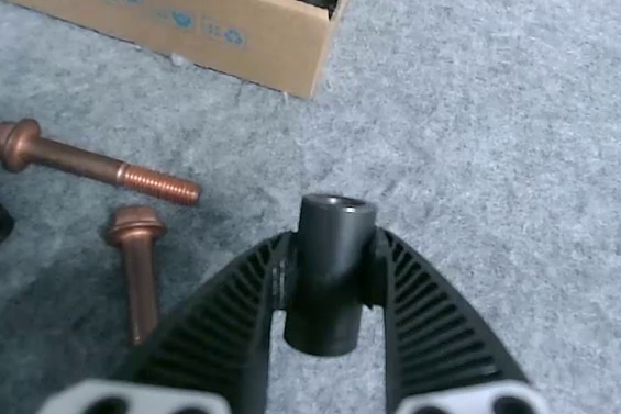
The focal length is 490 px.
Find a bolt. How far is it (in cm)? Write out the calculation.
Location: (136, 226)
Edge pixels: (129, 321), (138, 205)
Size in the image = √((138 − 129)² + (321 − 205)²) = 116 px
Actual size ≈ 3.9 cm
Depth = focal length × actual size / size in the image = 490 × 3.9 / 116 = 16.5 cm
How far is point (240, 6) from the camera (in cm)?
19.6
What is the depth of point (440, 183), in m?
0.222
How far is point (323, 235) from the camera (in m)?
0.120
